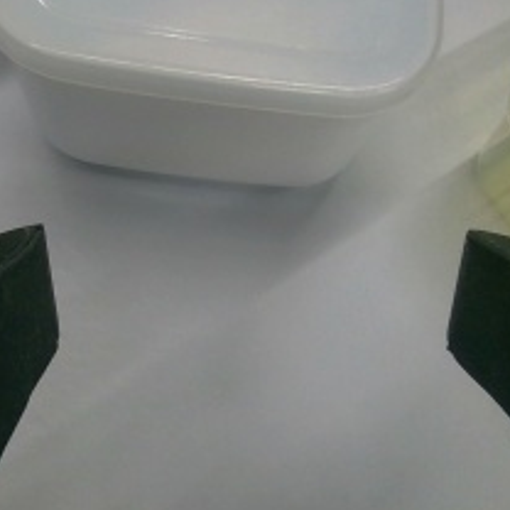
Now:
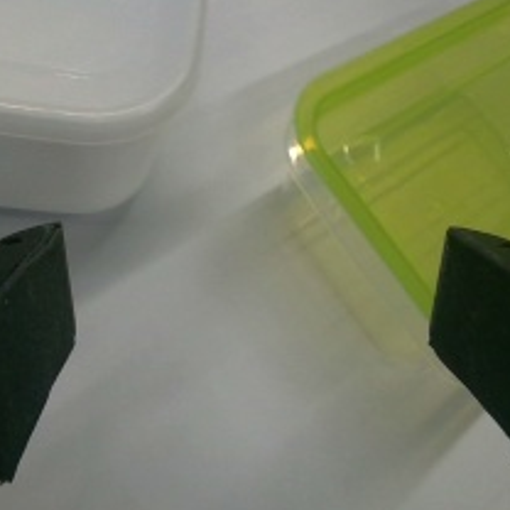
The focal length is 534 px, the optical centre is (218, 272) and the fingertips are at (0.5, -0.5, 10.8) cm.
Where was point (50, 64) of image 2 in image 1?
[306, 46]
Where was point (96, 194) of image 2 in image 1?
[315, 167]
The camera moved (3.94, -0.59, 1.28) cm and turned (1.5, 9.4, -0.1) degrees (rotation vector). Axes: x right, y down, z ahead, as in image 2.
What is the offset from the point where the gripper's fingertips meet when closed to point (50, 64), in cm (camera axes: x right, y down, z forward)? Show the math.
Match in image 1: (306, 46)
Lens distortion: small
Corrected for the turn = (306, 46) rotated by (-1.5, -9.4, 0.1) degrees = (218, 65)
Parallax in x = 218 - 50 = 168 px
Pixels from centre = 218 - 218 = 0 px
Depth = (focal length * move right - pixels from centre * move ahead) / parallax = (534 * 3.94 - 0 * 1.28) / 168 = (2103.96 - 0) / 168 = 2103.96 / 168 = 12.5 cm
Right of the camera = (x - centre x) * depth / focal length = (50 - 218) * 12.5 / 534 = -3.9 cm
Down from the camera = (y - centre y) * depth / focal length = (64 - 272) * 12.5 / 534 = -4.9 cm
Offset = (right, down, depth) - fingertips = (-3.9, -4.9, 12.5) - (0.5, -0.5, 10.8) = (-4.4, -4.4, 1.7) cm
Between the fingers? no
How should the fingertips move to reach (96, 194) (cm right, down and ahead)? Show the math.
Match in image 1: (315, 167)
Lens distortion: small
Corrected for the turn = (315, 167) rotated by (-1.5, -9.4, 0.1) degrees = (226, 183)
Parallax in x = 226 - 96 = 130 px
Pixels from centre = 226 - 218 = 8 px
Depth = (focal length * move right - pixels from centre * move ahead) / parallax = (534 * 3.94 - 8 * 1.28) / 130 = (2103.96 - 10.24) / 130 = 2093.72 / 130 = 16.1 cm
Right of the camera = (x - centre x) * depth / focal length = (96 - 218) * 16.1 / 534 = -3.7 cm
Down from the camera = (y - centre y) * depth / focal length = (194 - 272) * 16.1 / 534 = -2.4 cm
Offset = (right, down, depth) - fingertips = (-3.7, -2.4, 16.1) - (0.5, -0.5, 10.8) = (-4.2, -1.9, 5.3) cm
Between the fingers? no
